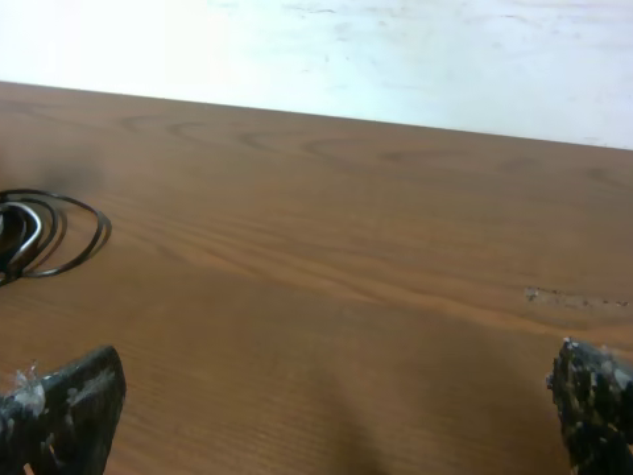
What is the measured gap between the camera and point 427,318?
30.1 centimetres

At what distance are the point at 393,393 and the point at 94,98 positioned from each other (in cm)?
69.5

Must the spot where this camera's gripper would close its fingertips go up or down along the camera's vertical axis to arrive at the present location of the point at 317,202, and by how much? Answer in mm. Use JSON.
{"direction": "up", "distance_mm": 69}

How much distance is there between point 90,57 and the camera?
0.70m

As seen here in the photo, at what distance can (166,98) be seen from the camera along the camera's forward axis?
69.2 centimetres

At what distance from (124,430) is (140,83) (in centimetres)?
60.2

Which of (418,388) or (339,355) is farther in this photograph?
(339,355)

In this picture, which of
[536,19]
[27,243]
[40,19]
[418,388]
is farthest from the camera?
[40,19]

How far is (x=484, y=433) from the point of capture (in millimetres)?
233

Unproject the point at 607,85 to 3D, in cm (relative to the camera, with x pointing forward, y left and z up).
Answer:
(46.7, -32.8, 17.2)

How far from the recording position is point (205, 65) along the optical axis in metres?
0.64

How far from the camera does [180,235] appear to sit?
15.49 inches

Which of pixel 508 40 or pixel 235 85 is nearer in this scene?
pixel 508 40

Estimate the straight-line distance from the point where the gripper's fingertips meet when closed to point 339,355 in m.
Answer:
0.19

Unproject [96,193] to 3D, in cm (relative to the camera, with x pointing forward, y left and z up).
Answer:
(45.9, 23.3, 4.7)

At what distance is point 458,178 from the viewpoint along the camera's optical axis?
1.502 ft

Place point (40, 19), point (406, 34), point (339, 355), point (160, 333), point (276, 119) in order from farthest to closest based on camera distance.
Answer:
point (40, 19) → point (276, 119) → point (406, 34) → point (160, 333) → point (339, 355)

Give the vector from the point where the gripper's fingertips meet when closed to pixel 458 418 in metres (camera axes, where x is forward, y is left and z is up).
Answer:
(0.145, -0.078, -0.069)

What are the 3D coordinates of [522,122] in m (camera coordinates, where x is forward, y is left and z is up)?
(0.522, -0.257, 0.144)

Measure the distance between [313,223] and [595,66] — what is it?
0.37 m

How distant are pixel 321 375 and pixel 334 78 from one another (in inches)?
17.02

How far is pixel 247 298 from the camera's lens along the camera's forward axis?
0.32m

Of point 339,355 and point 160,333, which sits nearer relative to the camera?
point 339,355

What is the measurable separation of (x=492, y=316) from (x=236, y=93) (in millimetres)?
500

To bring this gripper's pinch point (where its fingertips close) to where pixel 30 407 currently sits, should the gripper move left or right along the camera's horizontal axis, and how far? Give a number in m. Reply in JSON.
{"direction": "left", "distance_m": 0.050}

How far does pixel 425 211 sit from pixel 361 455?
0.801 feet

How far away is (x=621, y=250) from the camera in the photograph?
1.155ft
